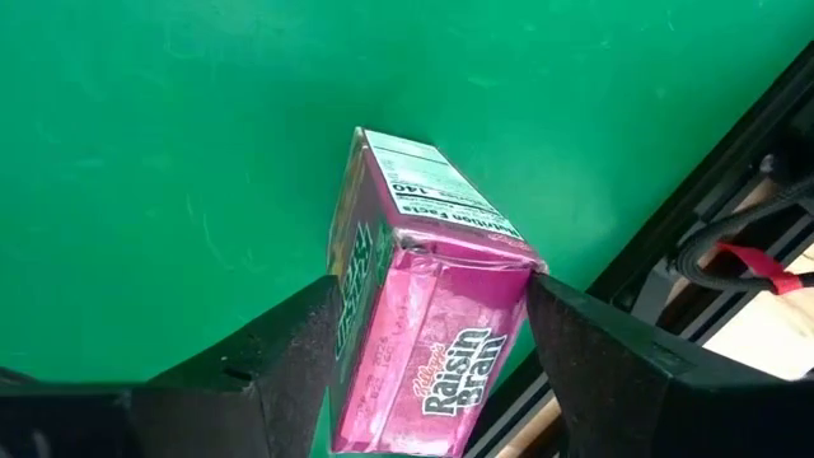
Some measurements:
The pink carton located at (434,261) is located 0.5 in from the end effector's fingertips.
